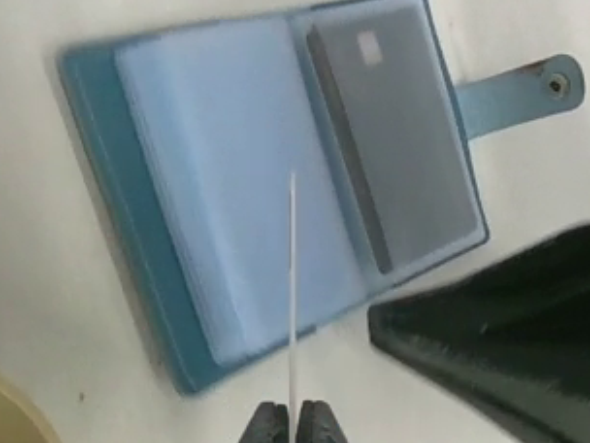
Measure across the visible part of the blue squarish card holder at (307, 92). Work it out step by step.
Real size ≈ 9.7 cm
Edge pixels: (294, 9), (397, 282)
Size in the image = sqrt((397 - 294)^2 + (282 - 9)^2) = 292 px
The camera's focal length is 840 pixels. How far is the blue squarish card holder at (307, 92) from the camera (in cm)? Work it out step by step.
Depth = focal length * real size / size in the image = 840 * 9.7 / 292 = 27.9 cm
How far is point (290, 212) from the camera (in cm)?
26.8
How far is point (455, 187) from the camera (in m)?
0.315
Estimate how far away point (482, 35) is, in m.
0.351
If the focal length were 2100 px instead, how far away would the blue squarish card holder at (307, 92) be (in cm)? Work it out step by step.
Depth = focal length * real size / size in the image = 2100 * 9.7 / 292 = 69.8 cm
